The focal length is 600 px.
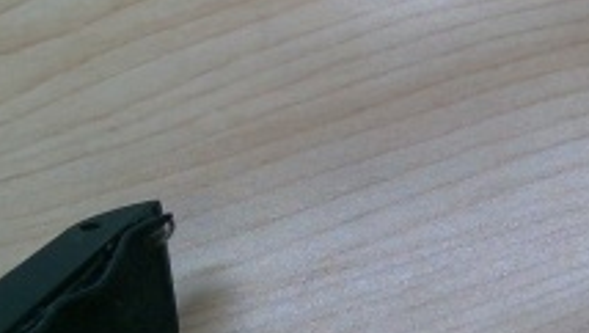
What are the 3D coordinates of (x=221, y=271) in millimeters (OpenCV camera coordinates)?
(-12, 18, 105)

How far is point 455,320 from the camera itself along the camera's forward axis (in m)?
0.093

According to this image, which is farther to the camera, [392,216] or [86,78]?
[86,78]

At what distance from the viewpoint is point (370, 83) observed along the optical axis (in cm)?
12.0

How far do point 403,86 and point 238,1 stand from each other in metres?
0.042

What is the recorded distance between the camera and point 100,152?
0.122 metres

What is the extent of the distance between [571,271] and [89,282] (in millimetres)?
73

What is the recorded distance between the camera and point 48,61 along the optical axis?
0.135 m

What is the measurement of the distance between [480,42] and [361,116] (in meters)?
0.030

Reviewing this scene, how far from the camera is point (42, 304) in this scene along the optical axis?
0.067 metres

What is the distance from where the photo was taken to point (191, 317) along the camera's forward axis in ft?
0.335

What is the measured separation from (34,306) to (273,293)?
0.140 feet

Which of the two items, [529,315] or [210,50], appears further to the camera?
[210,50]

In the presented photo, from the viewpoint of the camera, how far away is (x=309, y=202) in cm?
10.9

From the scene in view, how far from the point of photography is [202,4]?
0.137 m

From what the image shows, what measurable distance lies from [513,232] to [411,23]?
2.00 inches

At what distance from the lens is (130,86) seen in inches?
5.06

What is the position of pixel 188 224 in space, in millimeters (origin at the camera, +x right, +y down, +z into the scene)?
(-18, 11, 111)

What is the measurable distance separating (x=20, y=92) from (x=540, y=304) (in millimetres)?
109

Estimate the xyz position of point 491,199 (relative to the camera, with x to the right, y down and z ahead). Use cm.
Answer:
(3.5, 0.6, 10.3)
